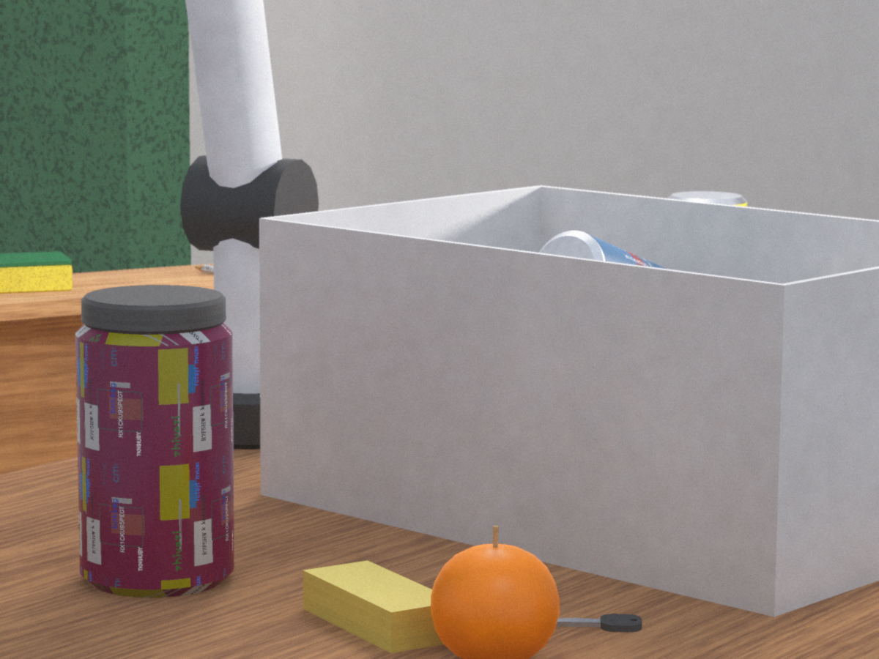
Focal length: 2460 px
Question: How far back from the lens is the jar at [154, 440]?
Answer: 1.25 m.

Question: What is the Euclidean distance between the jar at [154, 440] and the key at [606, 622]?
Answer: 0.25 m.

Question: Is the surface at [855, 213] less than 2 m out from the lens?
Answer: No.

